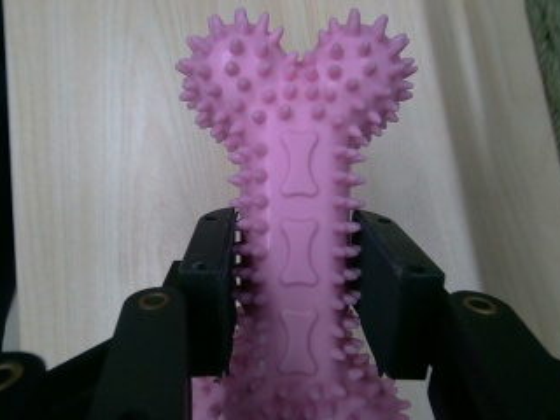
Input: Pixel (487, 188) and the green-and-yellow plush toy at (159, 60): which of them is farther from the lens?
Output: not visible
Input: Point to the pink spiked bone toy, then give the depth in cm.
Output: (296, 254), 7.6 centimeters
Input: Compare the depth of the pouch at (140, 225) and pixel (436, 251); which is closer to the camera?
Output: no pouch visible
